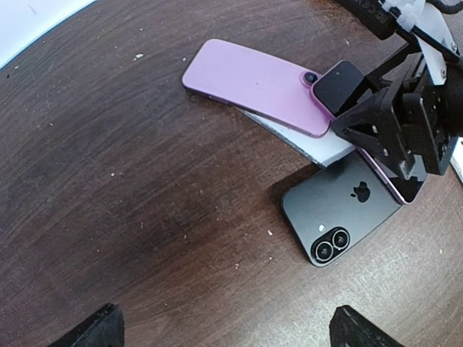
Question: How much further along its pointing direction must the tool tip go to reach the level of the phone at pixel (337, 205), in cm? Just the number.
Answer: 11.9

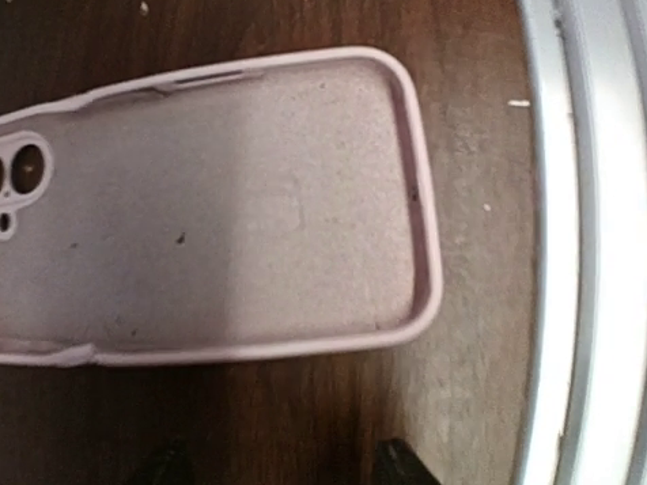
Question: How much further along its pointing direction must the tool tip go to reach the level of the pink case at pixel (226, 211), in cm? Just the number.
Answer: 5.0

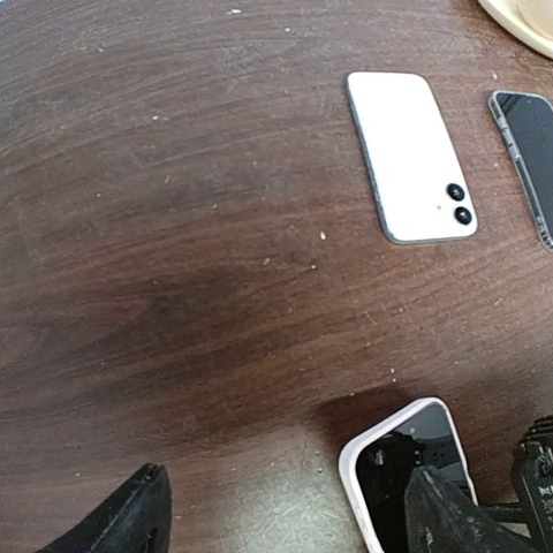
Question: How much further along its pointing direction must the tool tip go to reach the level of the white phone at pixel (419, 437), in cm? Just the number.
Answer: 7.4

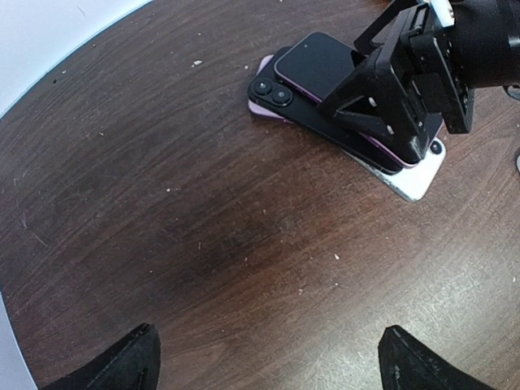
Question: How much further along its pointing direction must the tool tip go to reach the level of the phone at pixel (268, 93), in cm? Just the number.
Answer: 17.3

